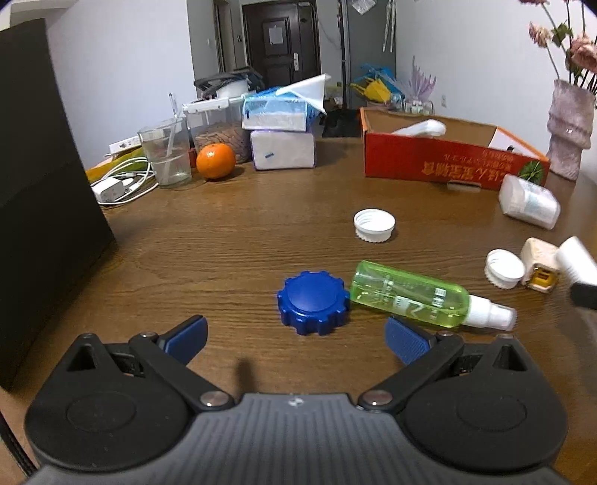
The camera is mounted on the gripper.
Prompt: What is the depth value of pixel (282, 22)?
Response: ~337.1 cm

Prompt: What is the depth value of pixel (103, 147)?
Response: ~245.4 cm

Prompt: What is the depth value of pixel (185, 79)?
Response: ~213.0 cm

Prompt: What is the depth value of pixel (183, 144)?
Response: ~41.4 cm

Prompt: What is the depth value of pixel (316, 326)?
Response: ~18.9 cm

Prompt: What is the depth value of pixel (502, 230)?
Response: ~27.5 cm

